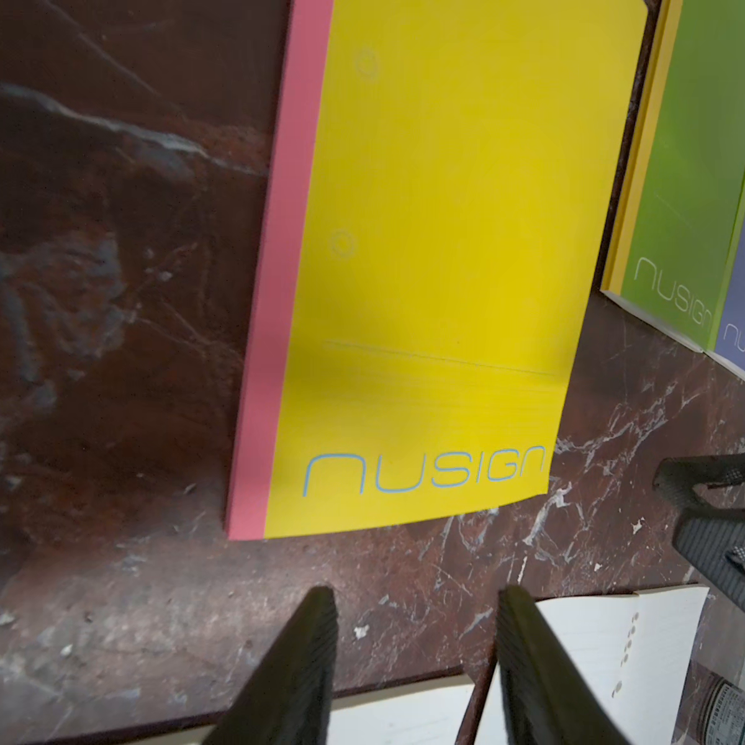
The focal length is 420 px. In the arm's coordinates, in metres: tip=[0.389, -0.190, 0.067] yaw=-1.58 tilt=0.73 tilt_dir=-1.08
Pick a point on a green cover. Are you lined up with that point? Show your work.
Green cover: at (675, 272)
Where the gripper would land if lowered vertically: (325, 523)
Error right in the image ≈ 0.222 m
Error up in the image ≈ 0.081 m
Image right, in the arm's axes = (cos(yaw), sin(yaw)) = (cos(-1.58), sin(-1.58)) = (-0.009, -1.000)
Image up, in the arm's axes = (-sin(yaw), cos(yaw)) = (1.000, -0.009)
Move = error right × image right + error up × image up = 0.222 × (-0.009, -1.000) + 0.081 × (1.000, -0.009) = (0.079, -0.223) m
Goal = tip + move = (0.389, -0.190) + (0.079, -0.223) = (0.468, -0.413) m
Distance to move = √(0.079² + (-0.223)²) = 0.237 m
Lined up (within 0.02 m)? 0.237 ≥ 0.02, so no
